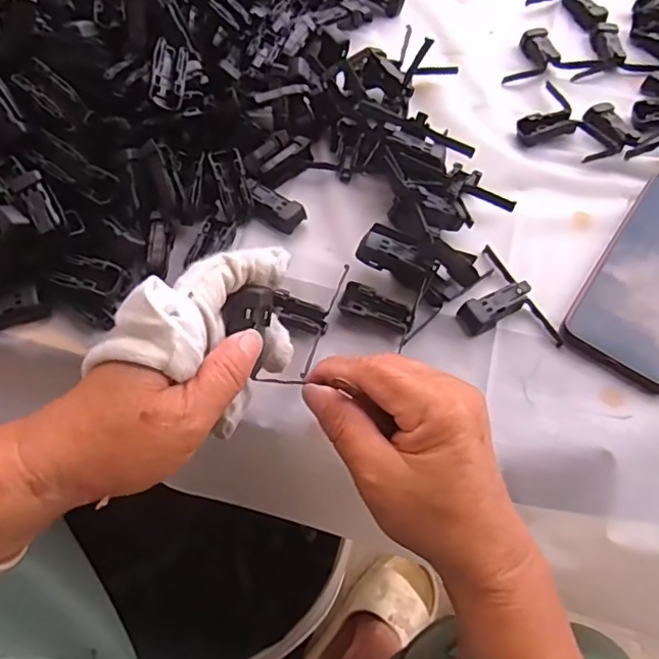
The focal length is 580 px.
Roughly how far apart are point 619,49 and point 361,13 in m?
0.219

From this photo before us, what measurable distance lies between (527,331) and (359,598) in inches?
19.45

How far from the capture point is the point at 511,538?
25.5cm

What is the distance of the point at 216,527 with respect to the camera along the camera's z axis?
1.504 feet

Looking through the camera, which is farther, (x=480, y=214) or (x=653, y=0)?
(x=653, y=0)

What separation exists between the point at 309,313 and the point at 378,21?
29.5 centimetres

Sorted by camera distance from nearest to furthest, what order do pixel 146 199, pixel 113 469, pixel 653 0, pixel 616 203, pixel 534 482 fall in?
pixel 113 469, pixel 534 482, pixel 146 199, pixel 616 203, pixel 653 0

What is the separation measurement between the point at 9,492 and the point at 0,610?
235 mm

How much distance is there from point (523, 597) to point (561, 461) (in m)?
0.112

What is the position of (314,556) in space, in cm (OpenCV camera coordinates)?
(-1.3, 19.7, 49.5)

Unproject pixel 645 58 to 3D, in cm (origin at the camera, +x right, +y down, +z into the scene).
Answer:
(26.6, -22.8, 49.5)

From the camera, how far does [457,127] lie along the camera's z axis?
45.3 centimetres

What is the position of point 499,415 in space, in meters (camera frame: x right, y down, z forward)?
(0.104, 0.053, 0.353)

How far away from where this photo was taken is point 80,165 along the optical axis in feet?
1.213

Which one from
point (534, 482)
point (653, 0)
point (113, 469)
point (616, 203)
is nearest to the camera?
point (113, 469)

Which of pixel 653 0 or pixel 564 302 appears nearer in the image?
pixel 564 302

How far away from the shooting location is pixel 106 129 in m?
0.382

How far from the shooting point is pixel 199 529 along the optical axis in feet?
1.490

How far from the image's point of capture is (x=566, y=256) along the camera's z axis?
15.89 inches

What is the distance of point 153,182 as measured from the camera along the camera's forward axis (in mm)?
373

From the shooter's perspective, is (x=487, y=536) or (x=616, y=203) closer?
(x=487, y=536)

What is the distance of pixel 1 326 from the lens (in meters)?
0.366

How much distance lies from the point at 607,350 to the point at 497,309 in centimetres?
7.5
